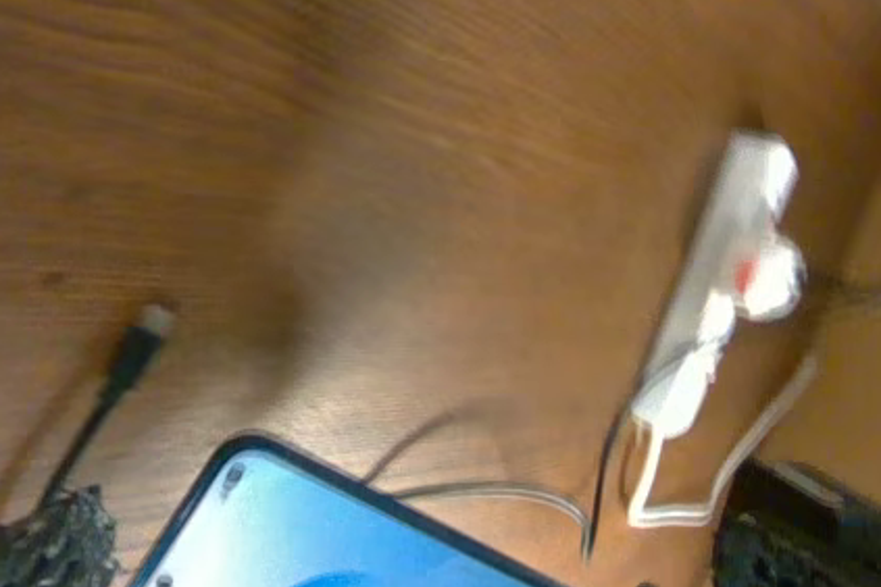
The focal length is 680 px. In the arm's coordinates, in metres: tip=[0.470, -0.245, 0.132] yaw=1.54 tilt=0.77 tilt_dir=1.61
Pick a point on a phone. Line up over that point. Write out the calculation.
Phone: pixel (305, 579)
Going straight down, the gripper lands at: (77, 278)
Offset right in the picture ≈ 0.011 m
Offset up in the picture ≈ -0.052 m
Picture right, in the arm's axes = (cos(yaw), sin(yaw)) = (cos(1.54), sin(1.54)) = (0.031, 1.000)
Picture up, in the arm's axes = (-sin(yaw), cos(yaw)) = (-1.000, 0.031)
Move = offset right * picture right + offset up * picture up = 0.011 * (0.031, 1.000) + (-0.052) * (-1.000, 0.031) = (0.052, 0.009) m
Target = tip + move = (0.470, -0.245) + (0.052, 0.009) = (0.522, -0.236) m
Length of the move = sqrt(0.052^2 + 0.009^2) = 0.053 m
Lined up before moving (within 0.02 m)? 0.053 >= 0.02, so no
